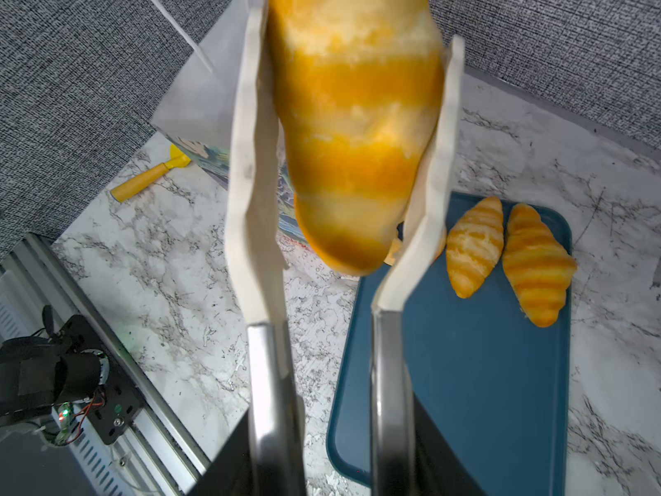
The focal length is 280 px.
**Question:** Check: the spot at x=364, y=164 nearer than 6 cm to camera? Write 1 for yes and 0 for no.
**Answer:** 0

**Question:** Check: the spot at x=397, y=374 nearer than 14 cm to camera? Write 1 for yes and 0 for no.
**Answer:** 1

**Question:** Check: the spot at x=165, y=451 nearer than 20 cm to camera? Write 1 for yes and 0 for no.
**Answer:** 0

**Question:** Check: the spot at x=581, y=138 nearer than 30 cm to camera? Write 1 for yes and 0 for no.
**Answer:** 0

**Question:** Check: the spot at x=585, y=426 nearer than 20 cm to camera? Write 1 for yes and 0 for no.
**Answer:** 0

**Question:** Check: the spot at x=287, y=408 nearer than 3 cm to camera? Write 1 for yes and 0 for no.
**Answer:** 0

